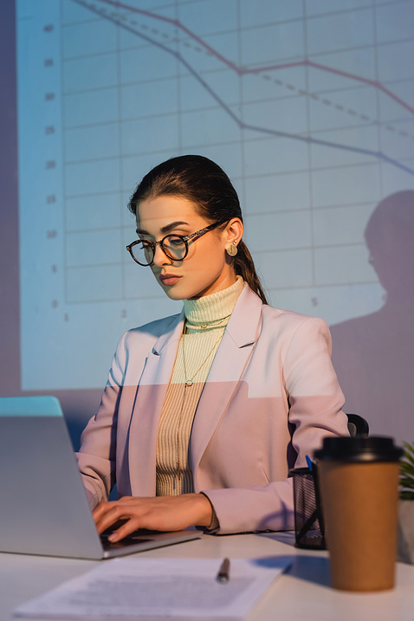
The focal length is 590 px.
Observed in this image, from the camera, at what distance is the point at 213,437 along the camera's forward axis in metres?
1.33

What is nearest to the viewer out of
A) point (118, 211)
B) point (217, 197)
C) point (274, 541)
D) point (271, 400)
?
point (274, 541)

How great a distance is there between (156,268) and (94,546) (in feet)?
2.85

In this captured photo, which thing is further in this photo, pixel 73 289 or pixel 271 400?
pixel 73 289

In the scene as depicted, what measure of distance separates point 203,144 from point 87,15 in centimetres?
64

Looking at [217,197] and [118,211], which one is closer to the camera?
[217,197]

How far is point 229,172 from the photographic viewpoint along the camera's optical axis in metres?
1.73

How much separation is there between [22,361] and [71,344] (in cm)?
24

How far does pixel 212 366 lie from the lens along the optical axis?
142 cm

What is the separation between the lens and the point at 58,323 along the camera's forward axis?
6.30 ft

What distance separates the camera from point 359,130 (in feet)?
5.23

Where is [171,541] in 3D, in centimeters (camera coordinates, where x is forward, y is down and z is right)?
(83, 33, -5)

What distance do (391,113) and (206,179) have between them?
514 millimetres

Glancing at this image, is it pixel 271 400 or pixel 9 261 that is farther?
pixel 9 261

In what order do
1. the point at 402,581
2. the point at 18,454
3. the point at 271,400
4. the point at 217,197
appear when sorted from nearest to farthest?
the point at 402,581
the point at 18,454
the point at 271,400
the point at 217,197

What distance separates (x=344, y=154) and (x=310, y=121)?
140mm

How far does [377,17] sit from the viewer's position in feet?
5.11

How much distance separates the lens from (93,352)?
1.86 m

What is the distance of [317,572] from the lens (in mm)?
659

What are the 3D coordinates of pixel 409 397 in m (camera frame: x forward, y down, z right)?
(1.55, 0.23, 0.53)

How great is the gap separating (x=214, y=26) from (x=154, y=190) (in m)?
0.63

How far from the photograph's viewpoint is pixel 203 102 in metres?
1.78

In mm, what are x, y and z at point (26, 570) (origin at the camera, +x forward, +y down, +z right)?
(713, 314, -218)
